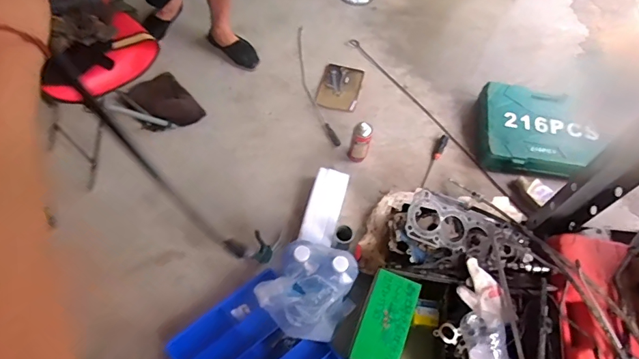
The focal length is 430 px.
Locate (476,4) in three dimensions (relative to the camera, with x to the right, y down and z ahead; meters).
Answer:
(0.672, -0.748, 1.855)

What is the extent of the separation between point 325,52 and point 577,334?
4.162 feet

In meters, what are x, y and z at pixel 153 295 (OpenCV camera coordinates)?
(-0.480, 0.338, 1.261)

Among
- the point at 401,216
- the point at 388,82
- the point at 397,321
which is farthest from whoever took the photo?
the point at 388,82

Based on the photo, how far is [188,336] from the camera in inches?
43.62

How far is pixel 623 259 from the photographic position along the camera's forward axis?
121.7 centimetres

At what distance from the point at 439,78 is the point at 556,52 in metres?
0.551

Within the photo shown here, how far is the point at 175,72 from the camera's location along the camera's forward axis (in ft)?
5.580

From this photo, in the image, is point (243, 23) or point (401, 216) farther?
point (243, 23)

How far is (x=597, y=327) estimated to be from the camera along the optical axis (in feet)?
3.600

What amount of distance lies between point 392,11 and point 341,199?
36.66 inches

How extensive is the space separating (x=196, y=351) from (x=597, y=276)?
1077 mm

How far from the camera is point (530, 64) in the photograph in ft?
5.690

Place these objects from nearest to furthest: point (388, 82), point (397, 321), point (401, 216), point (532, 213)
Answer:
point (397, 321), point (401, 216), point (532, 213), point (388, 82)

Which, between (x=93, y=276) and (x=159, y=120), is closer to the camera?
(x=93, y=276)

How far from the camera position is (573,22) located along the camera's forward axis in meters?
1.869

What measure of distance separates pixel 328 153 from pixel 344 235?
36.0cm

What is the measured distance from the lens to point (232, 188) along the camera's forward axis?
4.642 feet

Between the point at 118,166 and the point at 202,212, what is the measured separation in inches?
11.93

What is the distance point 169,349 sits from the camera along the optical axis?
1082 millimetres

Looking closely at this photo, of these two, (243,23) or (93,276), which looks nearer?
(93,276)

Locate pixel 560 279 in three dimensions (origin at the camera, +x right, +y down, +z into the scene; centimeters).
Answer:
(64.4, 26.8, 116.3)

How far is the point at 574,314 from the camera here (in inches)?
45.52
